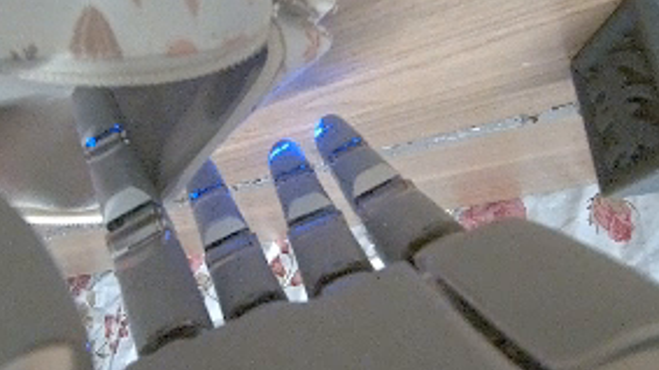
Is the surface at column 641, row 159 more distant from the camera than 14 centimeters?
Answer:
yes
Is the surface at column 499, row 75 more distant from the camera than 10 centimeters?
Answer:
yes
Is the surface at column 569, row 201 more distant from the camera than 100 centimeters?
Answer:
no
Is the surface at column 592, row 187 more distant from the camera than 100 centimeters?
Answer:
no
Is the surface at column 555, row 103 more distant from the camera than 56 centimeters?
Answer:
no
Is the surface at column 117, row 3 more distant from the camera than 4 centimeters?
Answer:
yes
